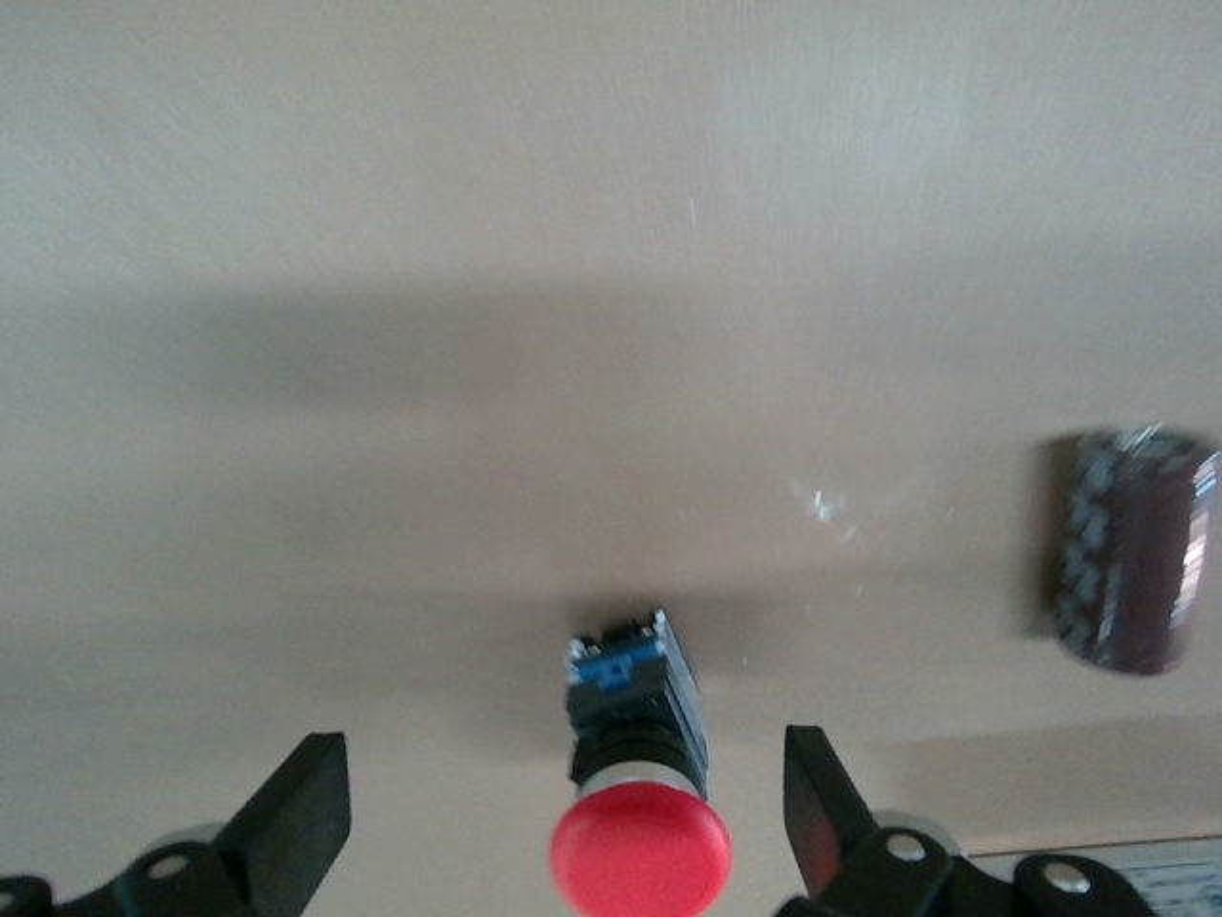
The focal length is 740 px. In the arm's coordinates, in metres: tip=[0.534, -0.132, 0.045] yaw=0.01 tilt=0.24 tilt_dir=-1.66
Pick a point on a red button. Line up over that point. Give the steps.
Red button: pixel (638, 849)
Where the gripper would land: (582, 646)
Offset right in the image ≈ 0.015 m
Offset up in the image ≈ -0.010 m
Image right, in the arm's axes = (cos(yaw), sin(yaw)) = (cos(0.01), sin(0.01)) = (1.000, 0.010)
Image up, in the arm's axes = (-sin(yaw), cos(yaw)) = (-0.010, 1.000)
Move = offset right × image right + offset up × image up = 0.015 × (1.000, 0.010) + (-0.010) × (-0.010, 1.000) = (0.015, -0.010) m
New position = tip + move = (0.534, -0.132) + (0.015, -0.010) = (0.549, -0.142) m
Distance to move = √(0.015² + (-0.010)²) = 0.018 m
Lined up to begin with (within 0.02 m)? 0.018 < 0.02, so yes
